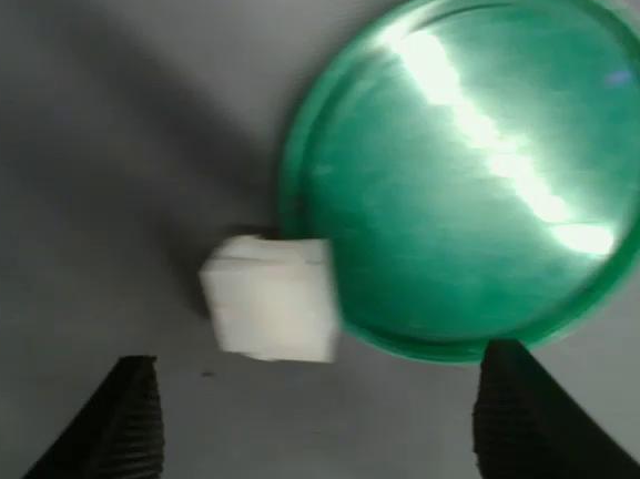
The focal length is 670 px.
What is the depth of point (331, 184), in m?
0.147
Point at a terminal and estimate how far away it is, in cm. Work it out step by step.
Position in the image: (268, 297)
Opposite edges: (204, 295), (336, 301)
Size in the image = √((336 - 204)² + (301 - 295)²) = 132 px
Actual size ≈ 3.0 cm
Depth = focal length × actual size / size in the image = 670 × 3.0 / 132 = 15.2 cm
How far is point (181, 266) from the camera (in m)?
0.153
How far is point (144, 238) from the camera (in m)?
0.150
